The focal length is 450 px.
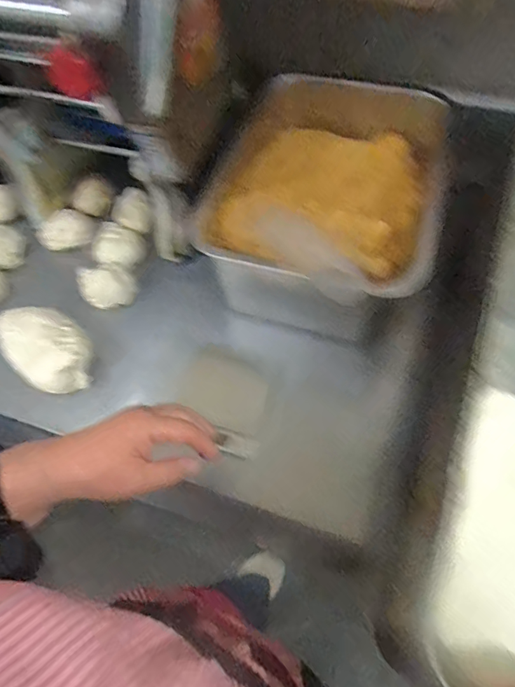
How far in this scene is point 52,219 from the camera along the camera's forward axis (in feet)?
2.263

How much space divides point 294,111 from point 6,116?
1.266ft

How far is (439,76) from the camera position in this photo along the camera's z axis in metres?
0.725

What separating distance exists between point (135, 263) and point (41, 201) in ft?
0.640

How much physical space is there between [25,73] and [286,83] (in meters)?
0.347

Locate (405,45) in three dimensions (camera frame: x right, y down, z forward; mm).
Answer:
(230, -462, 697)

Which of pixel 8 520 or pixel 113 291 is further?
pixel 113 291

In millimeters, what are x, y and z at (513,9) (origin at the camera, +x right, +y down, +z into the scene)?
(373, -487, 655)

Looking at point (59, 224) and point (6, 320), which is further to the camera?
point (59, 224)

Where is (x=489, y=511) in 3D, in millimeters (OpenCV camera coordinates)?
(183, 132, 353)

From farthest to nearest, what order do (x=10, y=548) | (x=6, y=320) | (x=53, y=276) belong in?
(x=53, y=276)
(x=6, y=320)
(x=10, y=548)

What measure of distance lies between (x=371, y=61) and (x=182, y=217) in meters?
0.421

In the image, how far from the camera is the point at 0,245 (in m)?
0.664

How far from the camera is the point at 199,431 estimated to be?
14.89 inches

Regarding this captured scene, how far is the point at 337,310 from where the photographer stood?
571 millimetres

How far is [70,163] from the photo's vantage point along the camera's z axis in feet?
2.214

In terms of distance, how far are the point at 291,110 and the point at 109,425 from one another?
0.536 meters

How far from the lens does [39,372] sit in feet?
1.830

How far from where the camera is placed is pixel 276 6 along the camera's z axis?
2.045 ft

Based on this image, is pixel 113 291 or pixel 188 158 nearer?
pixel 188 158

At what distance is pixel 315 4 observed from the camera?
2.100 feet

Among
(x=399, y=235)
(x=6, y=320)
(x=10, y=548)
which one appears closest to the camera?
(x=10, y=548)

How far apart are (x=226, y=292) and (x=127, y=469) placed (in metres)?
0.333
